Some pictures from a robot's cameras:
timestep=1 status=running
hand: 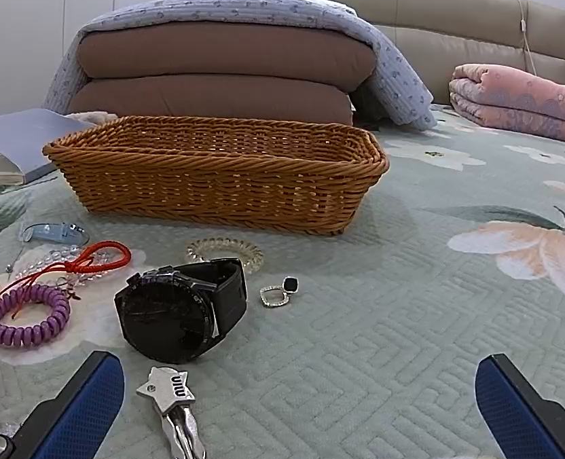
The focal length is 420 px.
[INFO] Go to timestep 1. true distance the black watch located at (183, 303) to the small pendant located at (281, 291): 0.078 metres.
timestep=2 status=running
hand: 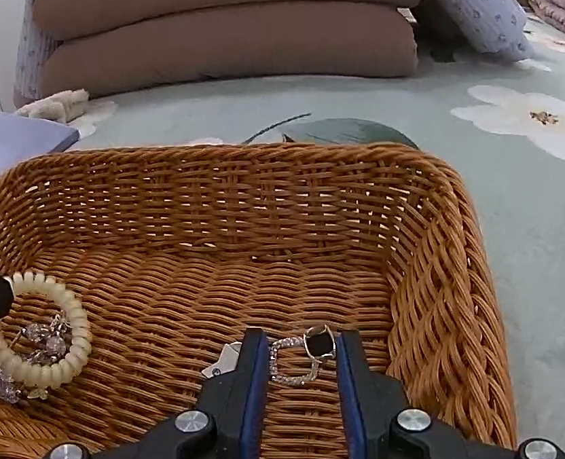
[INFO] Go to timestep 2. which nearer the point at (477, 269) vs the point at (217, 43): The point at (477, 269).
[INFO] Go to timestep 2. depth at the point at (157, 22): 0.537 metres.
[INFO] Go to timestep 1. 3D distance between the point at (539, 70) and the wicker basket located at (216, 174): 1.991 metres.
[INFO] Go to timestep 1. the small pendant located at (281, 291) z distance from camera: 0.246 metres.
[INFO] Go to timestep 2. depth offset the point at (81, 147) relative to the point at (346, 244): 0.223 metres.
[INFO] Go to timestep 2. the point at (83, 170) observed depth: 0.245 metres.
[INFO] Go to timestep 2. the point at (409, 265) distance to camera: 0.188 metres.
